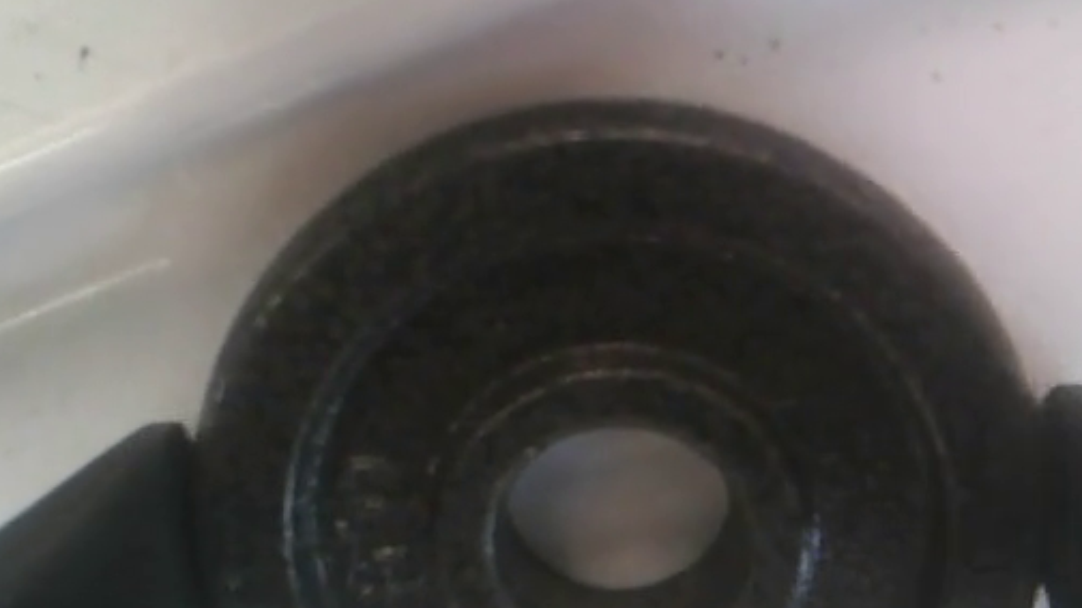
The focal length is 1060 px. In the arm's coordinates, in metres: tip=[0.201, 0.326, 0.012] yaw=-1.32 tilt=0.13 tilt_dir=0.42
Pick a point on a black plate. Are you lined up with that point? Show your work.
Black plate: at (617, 488)
Going straight down, the gripper lands at: (594, 551)
Gap right in the picture: about 0.003 m
Gap up in the picture: about 0.007 m
Picture right, in the arm's axes = (cos(yaw), sin(yaw)) = (cos(-1.32), sin(-1.32)) = (0.248, -0.969)
Picture up, in the arm's axes = (-sin(yaw), cos(yaw)) = (0.969, 0.248)
Move = gap right * picture right + gap up * picture up = 0.003 * (0.248, -0.969) + 0.007 * (0.969, 0.248) = (0.008, -0.001) m
Target = tip + move = (0.201, 0.326) + (0.008, -0.001) = (0.209, 0.325) m
Distance to move = sqrt(0.008^2 + (-0.001)^2) = 0.008 m
Lined up (within 0.02 m)? 0.008 < 0.02, so yes
